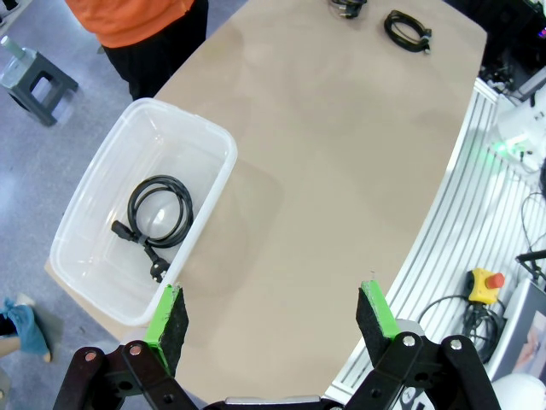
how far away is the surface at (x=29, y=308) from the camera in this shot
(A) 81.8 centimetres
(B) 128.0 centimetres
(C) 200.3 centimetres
(B)
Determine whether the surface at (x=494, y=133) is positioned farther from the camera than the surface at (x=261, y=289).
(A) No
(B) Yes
(B)
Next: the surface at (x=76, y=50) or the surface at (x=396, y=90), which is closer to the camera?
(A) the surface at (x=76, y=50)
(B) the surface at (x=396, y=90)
(B)
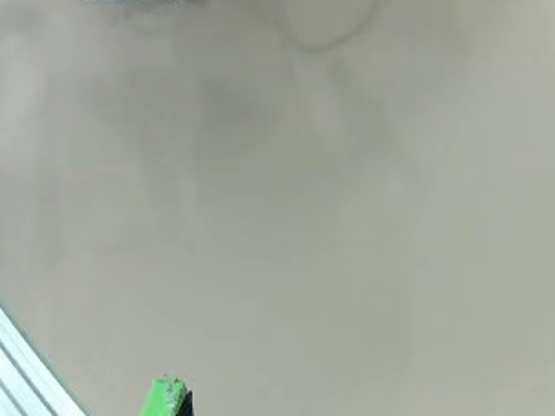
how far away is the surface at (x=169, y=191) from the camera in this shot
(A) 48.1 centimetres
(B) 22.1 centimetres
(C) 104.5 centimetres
(A)
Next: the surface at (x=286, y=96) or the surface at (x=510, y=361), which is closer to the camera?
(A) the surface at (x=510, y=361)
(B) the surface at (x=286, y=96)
(A)
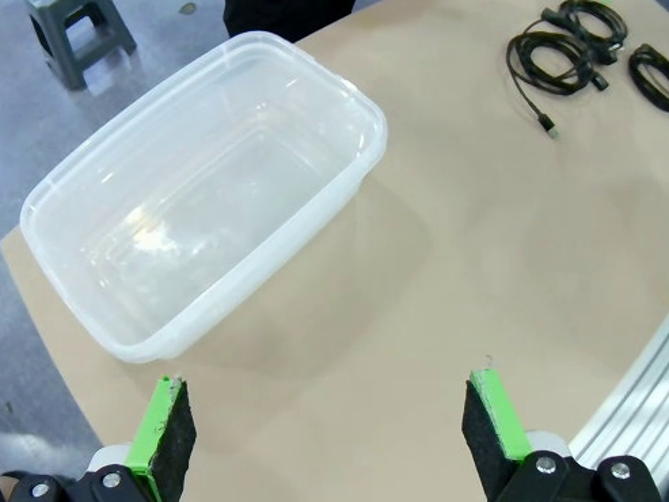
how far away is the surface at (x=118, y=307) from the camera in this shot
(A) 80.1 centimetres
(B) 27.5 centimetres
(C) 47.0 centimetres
(C)
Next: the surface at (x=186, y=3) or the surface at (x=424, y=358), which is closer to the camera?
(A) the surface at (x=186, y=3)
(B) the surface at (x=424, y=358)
(B)
